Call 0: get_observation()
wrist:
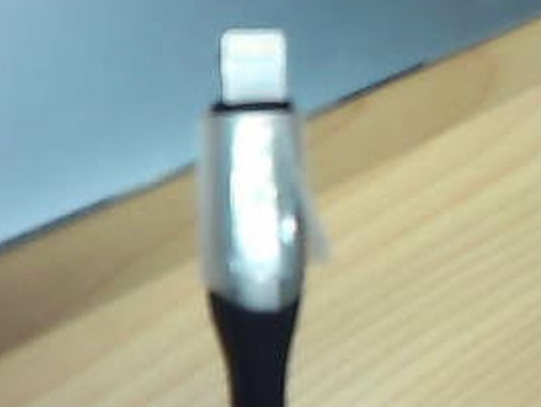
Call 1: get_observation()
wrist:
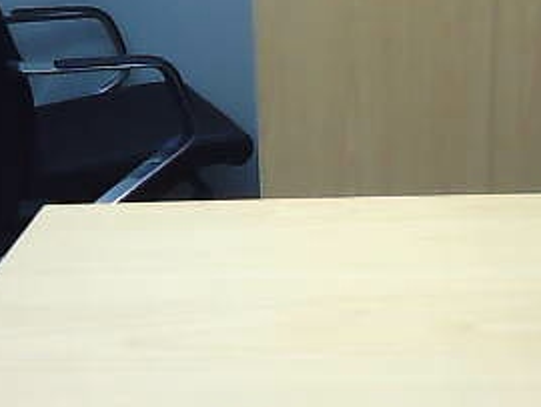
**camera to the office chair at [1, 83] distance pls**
1775 mm

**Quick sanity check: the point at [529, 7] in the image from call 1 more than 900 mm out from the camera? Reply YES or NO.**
YES

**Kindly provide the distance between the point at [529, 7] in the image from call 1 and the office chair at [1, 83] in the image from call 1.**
1067 mm

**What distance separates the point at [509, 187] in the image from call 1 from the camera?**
1996 mm

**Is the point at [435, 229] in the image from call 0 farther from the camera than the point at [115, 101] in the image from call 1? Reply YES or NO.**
NO

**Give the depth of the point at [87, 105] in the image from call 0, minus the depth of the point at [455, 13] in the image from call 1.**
-1668 mm

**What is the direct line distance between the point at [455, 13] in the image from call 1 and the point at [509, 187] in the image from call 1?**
419 mm

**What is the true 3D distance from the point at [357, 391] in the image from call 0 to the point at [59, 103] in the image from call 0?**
92 mm

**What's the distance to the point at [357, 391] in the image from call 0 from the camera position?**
211 mm

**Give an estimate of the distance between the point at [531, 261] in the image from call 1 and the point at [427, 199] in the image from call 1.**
136 mm

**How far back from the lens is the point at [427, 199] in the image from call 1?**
746 mm

